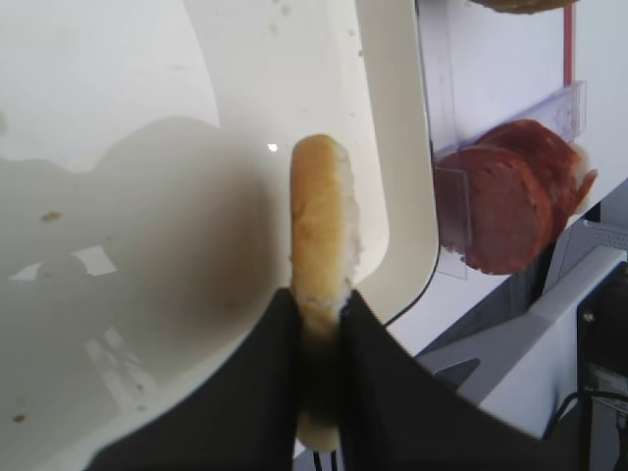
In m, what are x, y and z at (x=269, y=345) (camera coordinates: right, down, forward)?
(-0.008, 0.024, 0.087)

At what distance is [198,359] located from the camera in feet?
0.606

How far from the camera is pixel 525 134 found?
23.4 cm

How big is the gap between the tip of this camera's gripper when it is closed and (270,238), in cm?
7.8

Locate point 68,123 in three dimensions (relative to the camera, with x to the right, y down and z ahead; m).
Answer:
(-0.072, -0.026, 0.140)

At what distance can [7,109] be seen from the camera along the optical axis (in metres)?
0.130

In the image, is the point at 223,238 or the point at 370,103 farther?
the point at 370,103

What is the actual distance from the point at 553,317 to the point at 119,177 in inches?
12.53

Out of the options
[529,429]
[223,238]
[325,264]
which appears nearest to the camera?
[325,264]

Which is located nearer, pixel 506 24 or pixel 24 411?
pixel 24 411

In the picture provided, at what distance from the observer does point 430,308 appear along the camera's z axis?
28.4cm

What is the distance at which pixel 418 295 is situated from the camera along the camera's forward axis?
229mm

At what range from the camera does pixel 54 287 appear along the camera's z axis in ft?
0.482

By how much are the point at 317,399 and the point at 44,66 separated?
0.115 meters

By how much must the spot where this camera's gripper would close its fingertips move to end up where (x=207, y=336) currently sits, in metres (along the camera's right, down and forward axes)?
(-0.042, 0.019, 0.064)

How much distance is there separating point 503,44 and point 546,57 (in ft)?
0.167

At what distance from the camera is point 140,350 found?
0.169 m

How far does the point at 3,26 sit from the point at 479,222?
0.196 metres

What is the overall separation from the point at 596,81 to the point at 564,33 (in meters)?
0.064

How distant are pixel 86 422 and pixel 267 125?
0.395 feet

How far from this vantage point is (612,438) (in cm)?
39.0

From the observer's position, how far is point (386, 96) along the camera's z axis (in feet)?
0.691

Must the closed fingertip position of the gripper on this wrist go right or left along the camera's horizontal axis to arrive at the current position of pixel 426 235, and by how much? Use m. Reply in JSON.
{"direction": "right", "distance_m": 0.052}

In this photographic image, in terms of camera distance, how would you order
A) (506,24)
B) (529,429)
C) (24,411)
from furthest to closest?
(529,429) > (506,24) > (24,411)

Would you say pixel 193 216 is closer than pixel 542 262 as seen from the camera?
Yes

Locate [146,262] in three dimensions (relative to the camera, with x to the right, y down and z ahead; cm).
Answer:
(-5.7, 1.7, 16.4)

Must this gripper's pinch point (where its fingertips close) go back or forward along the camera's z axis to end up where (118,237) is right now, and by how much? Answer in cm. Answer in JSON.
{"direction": "forward", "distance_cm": 3.5}
